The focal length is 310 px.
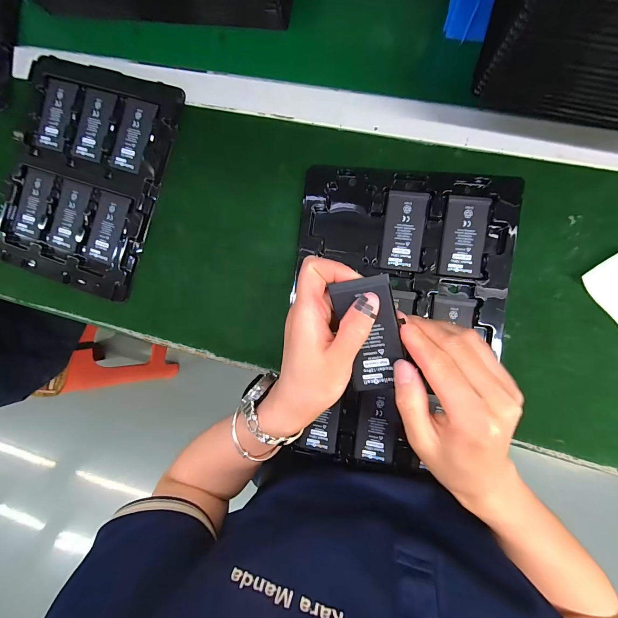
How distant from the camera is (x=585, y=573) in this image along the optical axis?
0.909 ft

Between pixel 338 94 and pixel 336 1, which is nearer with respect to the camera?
pixel 338 94

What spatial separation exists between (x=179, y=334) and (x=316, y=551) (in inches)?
10.79

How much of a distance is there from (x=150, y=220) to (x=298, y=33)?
39.8 cm

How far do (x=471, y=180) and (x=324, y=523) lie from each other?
0.35 meters

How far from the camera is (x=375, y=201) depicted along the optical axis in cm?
34.3

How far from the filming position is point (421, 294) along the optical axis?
33.5 cm

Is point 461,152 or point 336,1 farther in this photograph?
point 336,1

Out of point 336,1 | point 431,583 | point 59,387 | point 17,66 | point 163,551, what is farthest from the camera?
point 59,387

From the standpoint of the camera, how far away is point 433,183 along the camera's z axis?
1.073ft

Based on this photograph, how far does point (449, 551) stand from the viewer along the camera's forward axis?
236mm

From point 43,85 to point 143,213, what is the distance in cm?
22.5

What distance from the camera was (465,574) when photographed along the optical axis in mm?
220

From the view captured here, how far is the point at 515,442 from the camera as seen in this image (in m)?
0.33

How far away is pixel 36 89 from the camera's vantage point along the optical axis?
0.40 m

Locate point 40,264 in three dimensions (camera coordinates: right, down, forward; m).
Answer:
(-0.360, -0.060, 0.408)

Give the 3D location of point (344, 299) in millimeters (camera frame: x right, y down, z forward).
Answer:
(26, -7, 223)

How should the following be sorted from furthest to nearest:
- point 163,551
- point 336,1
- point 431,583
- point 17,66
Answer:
point 336,1 → point 17,66 → point 163,551 → point 431,583

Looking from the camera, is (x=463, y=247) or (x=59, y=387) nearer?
(x=463, y=247)

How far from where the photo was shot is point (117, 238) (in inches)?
15.47

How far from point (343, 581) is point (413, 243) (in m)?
0.30

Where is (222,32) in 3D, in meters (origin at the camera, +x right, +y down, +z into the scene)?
(-0.127, -0.405, 0.444)

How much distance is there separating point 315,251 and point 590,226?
0.28 metres
